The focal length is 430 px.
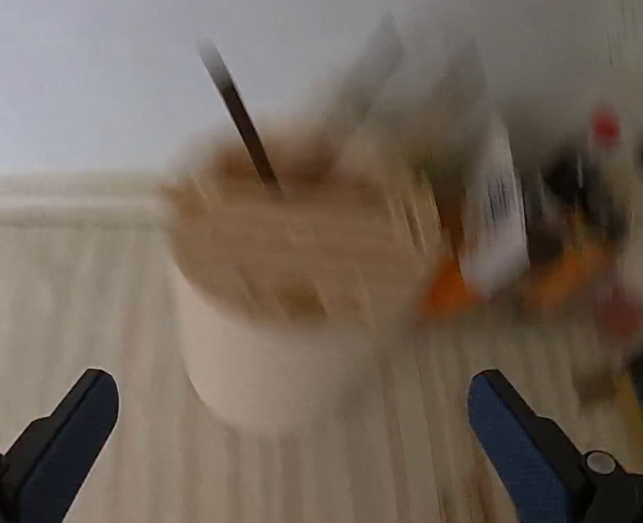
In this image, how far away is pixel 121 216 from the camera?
41.7 centimetres

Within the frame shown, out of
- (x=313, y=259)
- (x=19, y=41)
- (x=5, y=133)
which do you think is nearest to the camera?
(x=313, y=259)

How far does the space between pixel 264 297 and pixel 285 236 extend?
35 millimetres

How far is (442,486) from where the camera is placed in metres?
0.332

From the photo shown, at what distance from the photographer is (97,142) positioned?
34.9cm

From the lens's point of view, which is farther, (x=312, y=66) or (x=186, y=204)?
(x=312, y=66)

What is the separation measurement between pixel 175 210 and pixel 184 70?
6.79 inches

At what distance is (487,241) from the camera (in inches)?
12.34

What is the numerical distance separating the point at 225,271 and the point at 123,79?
228 millimetres

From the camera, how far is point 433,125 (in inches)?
14.64

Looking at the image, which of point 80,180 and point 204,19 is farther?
point 80,180

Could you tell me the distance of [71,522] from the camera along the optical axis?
0.819 feet

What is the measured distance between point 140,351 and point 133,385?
33 mm

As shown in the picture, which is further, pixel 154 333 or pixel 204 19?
pixel 154 333

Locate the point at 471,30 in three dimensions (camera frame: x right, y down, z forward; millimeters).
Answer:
(125, -184, 291)

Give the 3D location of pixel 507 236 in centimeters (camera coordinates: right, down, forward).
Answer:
(13.6, -1.7, 28.8)

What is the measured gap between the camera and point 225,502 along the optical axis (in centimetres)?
29.3

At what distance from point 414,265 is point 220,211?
0.098 metres

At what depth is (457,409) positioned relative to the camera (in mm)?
379

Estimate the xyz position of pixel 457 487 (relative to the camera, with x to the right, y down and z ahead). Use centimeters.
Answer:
(12.6, 20.5, 33.3)

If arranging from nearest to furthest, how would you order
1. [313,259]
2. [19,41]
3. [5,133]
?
[313,259] → [19,41] → [5,133]

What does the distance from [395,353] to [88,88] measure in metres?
0.372

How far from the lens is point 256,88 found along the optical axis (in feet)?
1.073
